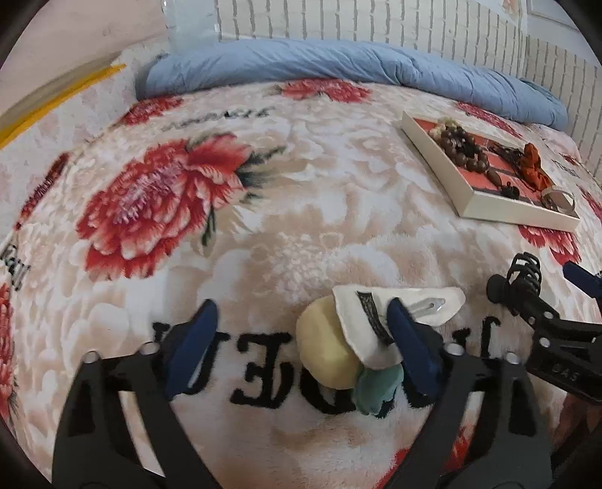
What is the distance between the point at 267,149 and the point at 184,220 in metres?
0.146

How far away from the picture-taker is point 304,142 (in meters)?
0.299

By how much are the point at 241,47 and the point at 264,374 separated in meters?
0.863

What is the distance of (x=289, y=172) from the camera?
24.8 cm

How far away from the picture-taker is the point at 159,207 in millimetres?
217

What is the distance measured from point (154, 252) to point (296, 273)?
0.132 m

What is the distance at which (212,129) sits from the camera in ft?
1.143

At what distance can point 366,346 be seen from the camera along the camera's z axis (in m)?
0.094

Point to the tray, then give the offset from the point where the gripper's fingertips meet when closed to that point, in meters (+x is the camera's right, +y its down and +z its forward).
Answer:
(485, 205), offset (0.192, -0.070, 0.053)

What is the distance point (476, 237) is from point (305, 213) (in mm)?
178

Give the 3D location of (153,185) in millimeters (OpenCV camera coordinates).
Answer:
(-185, -68, 245)

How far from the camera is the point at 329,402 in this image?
107 millimetres

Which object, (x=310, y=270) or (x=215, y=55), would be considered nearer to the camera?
(x=310, y=270)

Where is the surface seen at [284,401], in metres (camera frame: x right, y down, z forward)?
(-0.009, 0.093, 0.109)

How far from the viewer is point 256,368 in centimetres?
12.4

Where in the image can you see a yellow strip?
(56,102)

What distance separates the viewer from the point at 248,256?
0.580 ft

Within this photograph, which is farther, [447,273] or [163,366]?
[447,273]

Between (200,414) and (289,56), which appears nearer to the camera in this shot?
(200,414)
